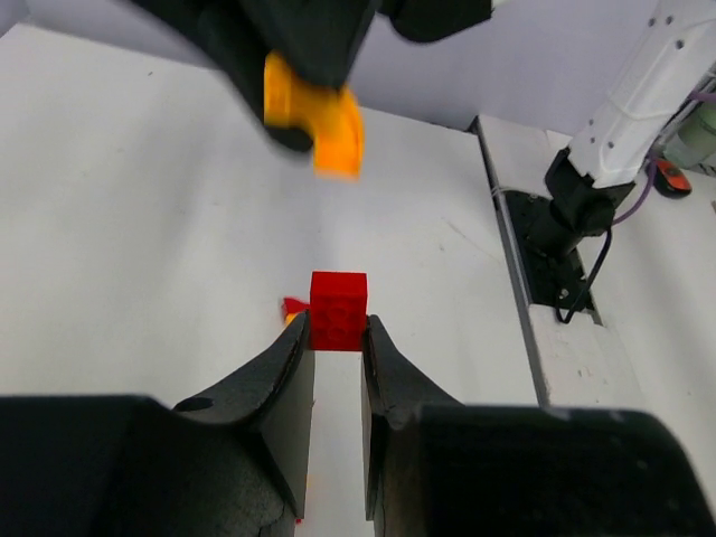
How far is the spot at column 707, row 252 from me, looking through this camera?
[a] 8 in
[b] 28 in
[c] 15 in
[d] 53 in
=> b
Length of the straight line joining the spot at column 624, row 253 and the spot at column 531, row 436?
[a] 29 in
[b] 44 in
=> a
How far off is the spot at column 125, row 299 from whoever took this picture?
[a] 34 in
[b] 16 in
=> b
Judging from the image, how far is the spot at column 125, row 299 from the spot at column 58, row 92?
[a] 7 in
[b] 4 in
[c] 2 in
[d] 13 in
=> d
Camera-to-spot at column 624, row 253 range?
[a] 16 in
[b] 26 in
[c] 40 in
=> b
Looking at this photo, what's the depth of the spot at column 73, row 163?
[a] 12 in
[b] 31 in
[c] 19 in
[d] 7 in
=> c
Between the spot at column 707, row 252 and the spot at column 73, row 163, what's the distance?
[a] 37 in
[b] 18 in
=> a
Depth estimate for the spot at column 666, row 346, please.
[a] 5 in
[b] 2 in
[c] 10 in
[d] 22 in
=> d
